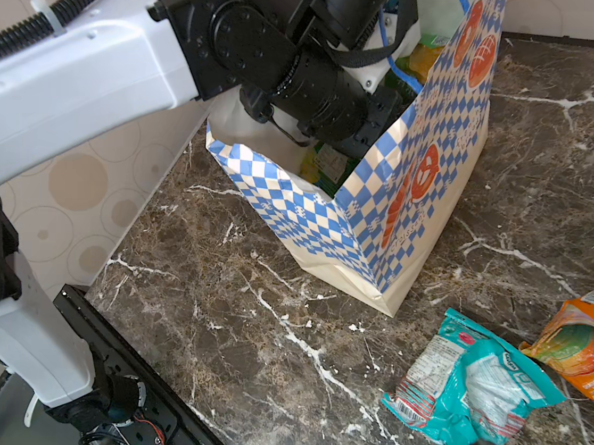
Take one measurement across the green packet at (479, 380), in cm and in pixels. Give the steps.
Actual size ≈ 12.7 cm
Edge pixels: (426, 435), (513, 347)
Size in pixels = sqrt((513 - 426)^2 + (435 - 347)^2) = 124 px
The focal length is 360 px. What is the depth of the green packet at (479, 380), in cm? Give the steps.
Depth = focal length * actual size / size in pixels = 360 * 12.7 / 124 = 36.9 cm
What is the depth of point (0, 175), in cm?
21.5
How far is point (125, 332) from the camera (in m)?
0.627
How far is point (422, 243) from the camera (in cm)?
40.9
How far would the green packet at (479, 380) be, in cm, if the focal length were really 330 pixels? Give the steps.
Depth = focal length * actual size / size in pixels = 330 * 12.7 / 124 = 33.8 cm
